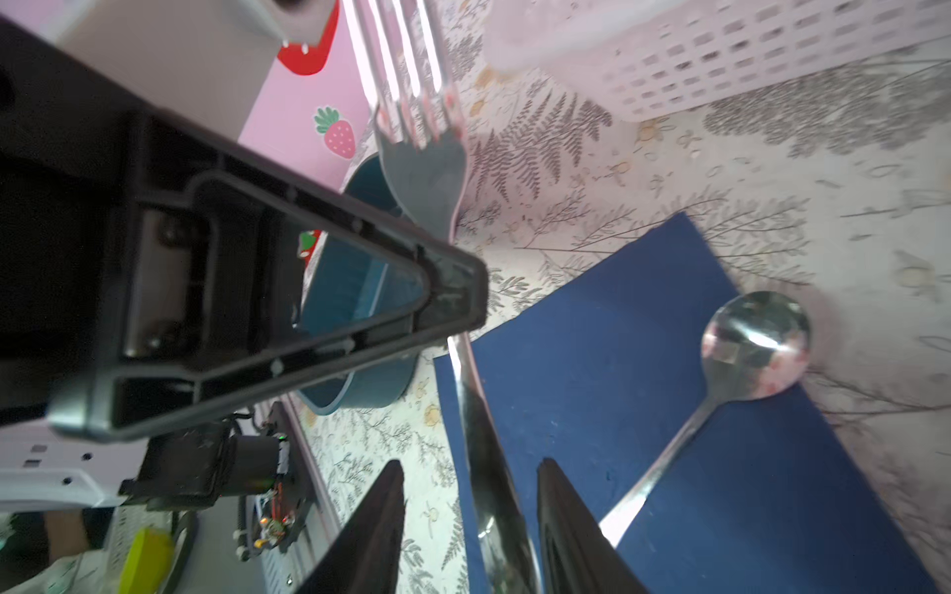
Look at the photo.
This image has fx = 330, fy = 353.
[request] Which direction, right or left, would a camera pan that heads away from the white perforated basket at pixel (681,54)?
[reply] left
[request] Swinging the camera right or left: which one points it more away from the white perforated basket at pixel (681,54)?
[reply] left
